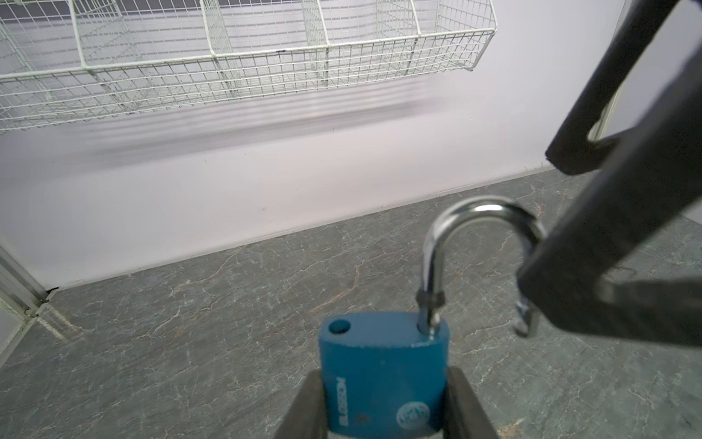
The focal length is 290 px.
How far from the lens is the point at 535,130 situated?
646 millimetres

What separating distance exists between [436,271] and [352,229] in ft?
1.619

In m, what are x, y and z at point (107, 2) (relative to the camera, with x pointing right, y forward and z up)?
(-0.286, 0.378, 0.241)

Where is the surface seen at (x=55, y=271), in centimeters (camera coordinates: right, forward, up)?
(-50.5, 55.1, -8.5)

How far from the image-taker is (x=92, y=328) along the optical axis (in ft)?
1.512

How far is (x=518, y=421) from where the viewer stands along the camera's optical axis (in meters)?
0.280

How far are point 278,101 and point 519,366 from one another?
508 mm

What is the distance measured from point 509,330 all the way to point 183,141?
56.1 centimetres

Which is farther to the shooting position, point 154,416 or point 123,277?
point 123,277

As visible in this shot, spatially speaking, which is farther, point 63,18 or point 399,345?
point 63,18

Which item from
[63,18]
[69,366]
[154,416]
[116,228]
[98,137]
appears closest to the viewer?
[154,416]

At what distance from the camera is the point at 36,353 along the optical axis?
0.440 meters

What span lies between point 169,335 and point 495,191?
0.644 m

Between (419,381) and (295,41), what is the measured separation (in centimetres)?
49.8

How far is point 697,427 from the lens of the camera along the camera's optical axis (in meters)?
0.249

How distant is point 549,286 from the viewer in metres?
0.053

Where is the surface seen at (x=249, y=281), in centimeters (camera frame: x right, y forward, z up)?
(-16.5, 49.4, -9.6)

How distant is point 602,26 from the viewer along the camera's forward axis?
21.88 inches

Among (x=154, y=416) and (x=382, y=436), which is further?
(x=154, y=416)

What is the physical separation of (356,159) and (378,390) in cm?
52.6

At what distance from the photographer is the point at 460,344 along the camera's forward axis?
1.160ft

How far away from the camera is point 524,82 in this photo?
1.908 ft

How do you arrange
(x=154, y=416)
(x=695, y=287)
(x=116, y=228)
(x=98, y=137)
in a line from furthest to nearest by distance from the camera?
1. (x=116, y=228)
2. (x=98, y=137)
3. (x=154, y=416)
4. (x=695, y=287)
